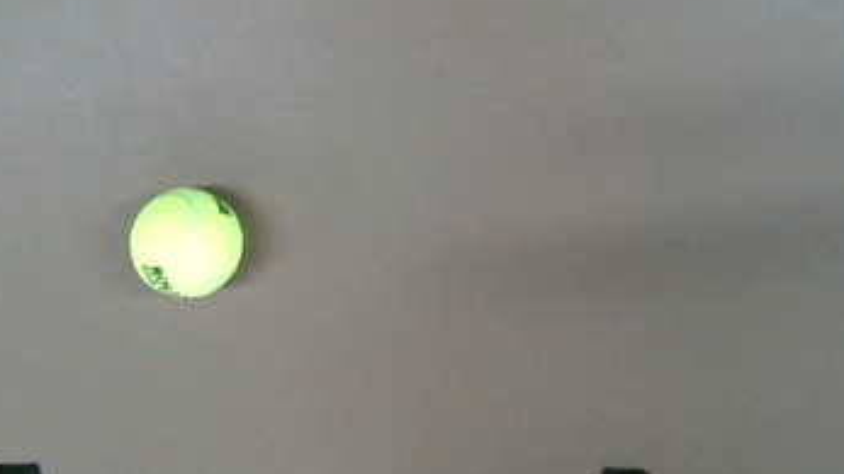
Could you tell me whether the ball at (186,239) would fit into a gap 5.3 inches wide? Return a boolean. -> true
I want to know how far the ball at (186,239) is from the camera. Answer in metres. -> It's roughly 0.575 metres from the lens.
